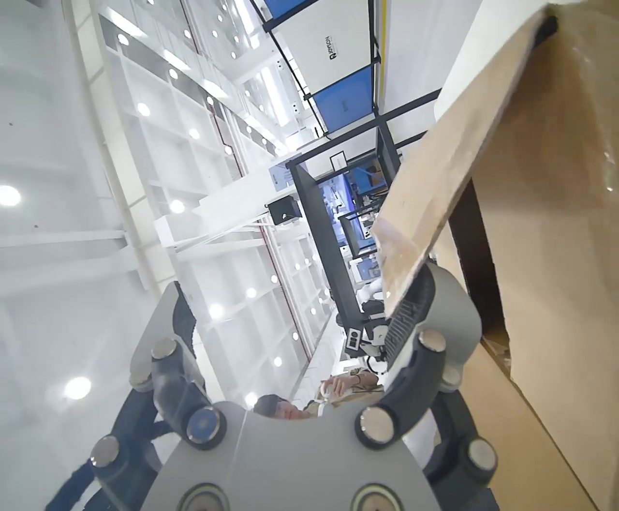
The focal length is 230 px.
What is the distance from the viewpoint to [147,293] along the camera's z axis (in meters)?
3.183

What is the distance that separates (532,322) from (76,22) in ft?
16.874

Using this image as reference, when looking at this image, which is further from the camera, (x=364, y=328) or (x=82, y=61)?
(x=82, y=61)

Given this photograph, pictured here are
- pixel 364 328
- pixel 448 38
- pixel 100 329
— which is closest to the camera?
pixel 364 328

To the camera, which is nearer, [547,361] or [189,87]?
[547,361]

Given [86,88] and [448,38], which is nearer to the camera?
[448,38]

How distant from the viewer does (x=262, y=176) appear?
3.429 meters

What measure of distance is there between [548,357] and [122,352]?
3.608m

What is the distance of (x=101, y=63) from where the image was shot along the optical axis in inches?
107.98

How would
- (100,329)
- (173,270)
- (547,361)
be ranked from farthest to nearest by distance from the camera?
(173,270)
(100,329)
(547,361)

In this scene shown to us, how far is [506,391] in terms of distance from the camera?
195 mm

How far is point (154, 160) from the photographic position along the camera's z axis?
136.31 inches

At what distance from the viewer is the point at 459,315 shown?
0.250 feet

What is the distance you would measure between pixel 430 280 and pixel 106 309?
3.592 meters

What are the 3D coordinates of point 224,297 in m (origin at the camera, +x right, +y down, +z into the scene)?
(-1.376, 0.791, 4.068)

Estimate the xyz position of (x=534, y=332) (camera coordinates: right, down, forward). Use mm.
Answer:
(128, 44, 120)

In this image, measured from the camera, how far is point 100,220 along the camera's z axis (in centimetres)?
293.4

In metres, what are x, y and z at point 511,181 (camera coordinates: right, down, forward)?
(0.101, -0.034, 0.105)

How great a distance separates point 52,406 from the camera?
201.8 cm

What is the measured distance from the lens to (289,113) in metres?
5.323

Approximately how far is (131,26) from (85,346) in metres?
4.493

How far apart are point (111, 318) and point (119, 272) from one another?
0.588m

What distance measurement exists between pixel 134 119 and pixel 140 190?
4.084 ft
